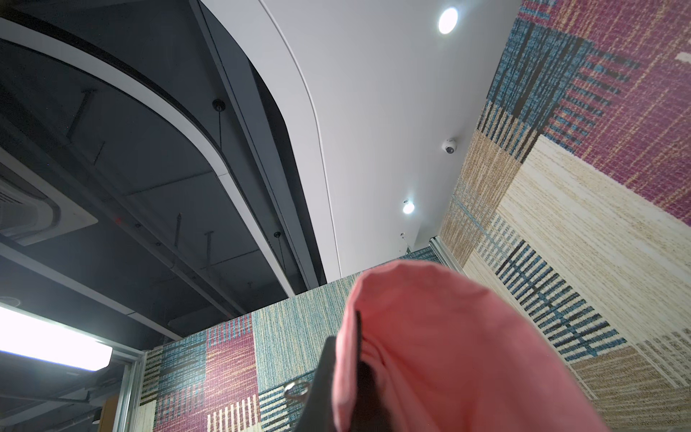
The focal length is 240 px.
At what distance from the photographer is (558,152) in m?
0.41

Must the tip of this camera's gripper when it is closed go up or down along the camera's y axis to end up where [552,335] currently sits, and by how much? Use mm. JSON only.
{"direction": "down", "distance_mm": 205}

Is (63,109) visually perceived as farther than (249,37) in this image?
Yes

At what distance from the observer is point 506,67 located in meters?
0.45

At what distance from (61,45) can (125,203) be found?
52.56 inches

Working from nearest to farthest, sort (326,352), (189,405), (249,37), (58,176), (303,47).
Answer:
(326,352)
(189,405)
(249,37)
(303,47)
(58,176)

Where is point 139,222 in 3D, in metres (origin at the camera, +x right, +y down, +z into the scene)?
(-1.798, 0.078, 2.159)

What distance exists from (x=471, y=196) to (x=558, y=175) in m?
0.22

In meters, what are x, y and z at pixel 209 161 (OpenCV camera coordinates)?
(-0.850, -0.313, 1.562)

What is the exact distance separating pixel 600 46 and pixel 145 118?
269.5cm

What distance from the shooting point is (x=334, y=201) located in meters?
2.27

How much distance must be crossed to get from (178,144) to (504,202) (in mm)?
2636

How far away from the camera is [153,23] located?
65.78 inches

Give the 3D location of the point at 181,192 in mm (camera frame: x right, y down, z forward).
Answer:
(-1730, -208, 2636)

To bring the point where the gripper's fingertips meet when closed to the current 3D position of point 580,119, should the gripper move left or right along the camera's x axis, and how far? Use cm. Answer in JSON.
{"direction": "right", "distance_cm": 36.6}

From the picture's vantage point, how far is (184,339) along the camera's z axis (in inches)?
30.07

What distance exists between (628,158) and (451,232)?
18.16 inches

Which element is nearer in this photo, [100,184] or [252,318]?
[252,318]

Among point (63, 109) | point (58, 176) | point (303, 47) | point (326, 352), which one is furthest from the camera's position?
point (63, 109)

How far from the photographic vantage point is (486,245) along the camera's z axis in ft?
2.13

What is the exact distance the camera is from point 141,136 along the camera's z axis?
214.2 centimetres

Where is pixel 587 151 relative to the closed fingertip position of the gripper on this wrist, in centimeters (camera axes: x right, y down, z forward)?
(38.0, -14.1, 28.1)

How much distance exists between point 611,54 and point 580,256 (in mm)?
301

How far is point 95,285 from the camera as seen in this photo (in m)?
2.22

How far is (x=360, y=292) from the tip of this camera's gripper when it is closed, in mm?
23

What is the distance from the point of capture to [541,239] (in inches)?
19.48

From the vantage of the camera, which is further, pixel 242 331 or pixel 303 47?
pixel 303 47
